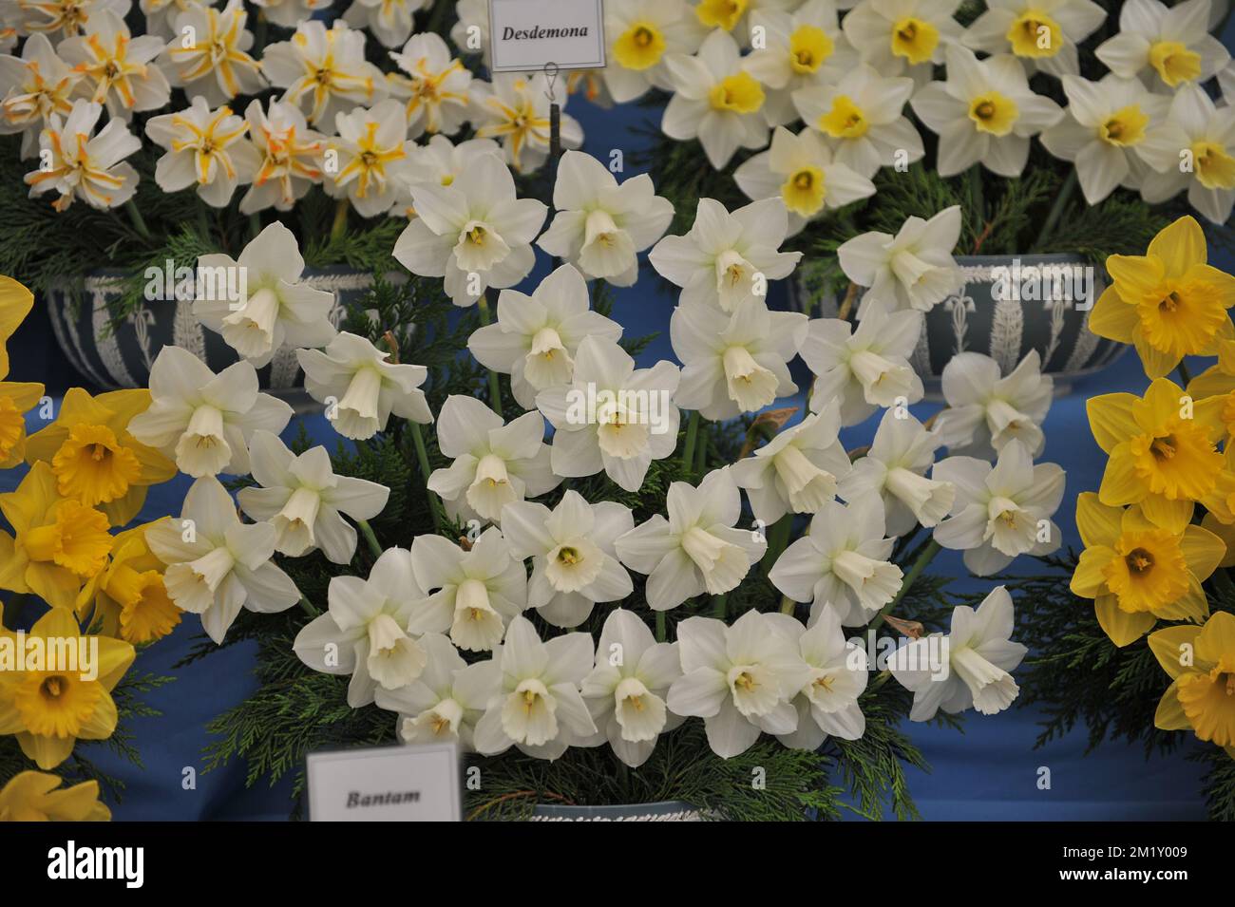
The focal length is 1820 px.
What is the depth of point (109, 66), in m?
1.220
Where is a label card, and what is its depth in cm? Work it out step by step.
Location: (386, 784)
Endpoints: (309, 786), (458, 783)
Size in the image = √((458 - 309)² + (786 - 783)²) = 149 px
Physical size ≈ 7.5 cm
Distance = focal length · physical size / size in the image = 1820 · 7.5 / 149 = 91.6 cm
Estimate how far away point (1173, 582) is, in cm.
107.7
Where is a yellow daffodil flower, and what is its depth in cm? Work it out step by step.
Location: (1141, 569)
Endpoints: (1081, 537), (1208, 602)
Size in the image = √((1208 - 1081)² + (602 - 537)²) = 143 px
Physical size ≈ 8.6 cm
Distance = focal length · physical size / size in the image = 1820 · 8.6 / 143 = 109.5 cm
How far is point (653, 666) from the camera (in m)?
1.035
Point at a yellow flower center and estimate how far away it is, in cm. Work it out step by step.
Location: (1177, 461)
Endpoints: (1129, 444), (1218, 474)
Size in the image = √((1218 - 1129)² + (474 - 444)²) = 94 px
Physical size ≈ 5.6 cm
Distance = focal length · physical size / size in the image = 1820 · 5.6 / 94 = 108.4 cm
